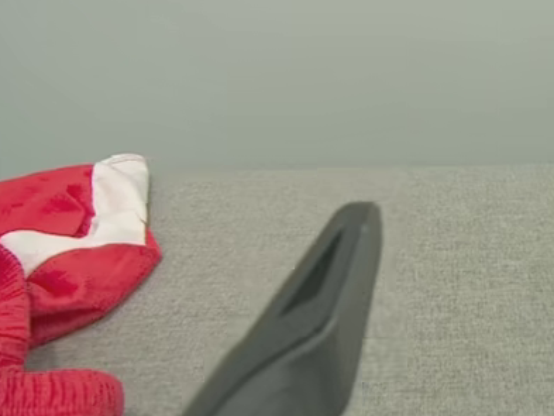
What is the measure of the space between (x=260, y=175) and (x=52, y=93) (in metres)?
0.41

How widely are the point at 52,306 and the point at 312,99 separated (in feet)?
1.49

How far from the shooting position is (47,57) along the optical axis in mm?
764

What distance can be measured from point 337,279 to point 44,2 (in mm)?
713

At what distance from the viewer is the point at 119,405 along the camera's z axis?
0.25 meters

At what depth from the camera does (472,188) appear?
0.38 meters

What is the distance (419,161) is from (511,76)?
0.447ft

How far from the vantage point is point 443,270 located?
312 millimetres

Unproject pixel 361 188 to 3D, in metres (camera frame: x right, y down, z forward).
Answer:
(0.050, -0.012, 0.412)

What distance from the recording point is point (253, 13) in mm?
695

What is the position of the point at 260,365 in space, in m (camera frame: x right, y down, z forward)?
(-0.001, 0.017, 0.077)

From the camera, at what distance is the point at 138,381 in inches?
11.39

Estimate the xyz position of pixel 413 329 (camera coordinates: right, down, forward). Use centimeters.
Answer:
(5.5, 5.0, 28.1)

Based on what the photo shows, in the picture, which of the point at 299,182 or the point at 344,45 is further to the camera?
the point at 344,45

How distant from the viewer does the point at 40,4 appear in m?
0.74

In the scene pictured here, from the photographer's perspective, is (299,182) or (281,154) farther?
(281,154)

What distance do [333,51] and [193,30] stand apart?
0.13m

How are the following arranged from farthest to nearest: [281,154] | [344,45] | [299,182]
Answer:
[281,154] → [344,45] → [299,182]

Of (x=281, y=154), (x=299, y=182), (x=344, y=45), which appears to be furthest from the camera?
(x=281, y=154)

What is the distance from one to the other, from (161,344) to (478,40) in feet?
1.56

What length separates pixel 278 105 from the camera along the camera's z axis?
0.74 metres

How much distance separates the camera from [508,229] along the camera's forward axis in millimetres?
334
